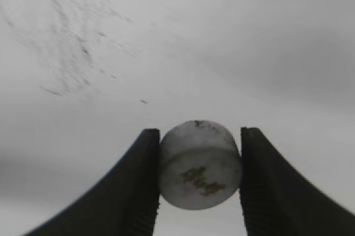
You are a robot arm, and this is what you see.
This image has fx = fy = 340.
Please work out how wide the cap at pixel x=198, y=164 is. Tell me briefly.
2.6 cm, roughly.

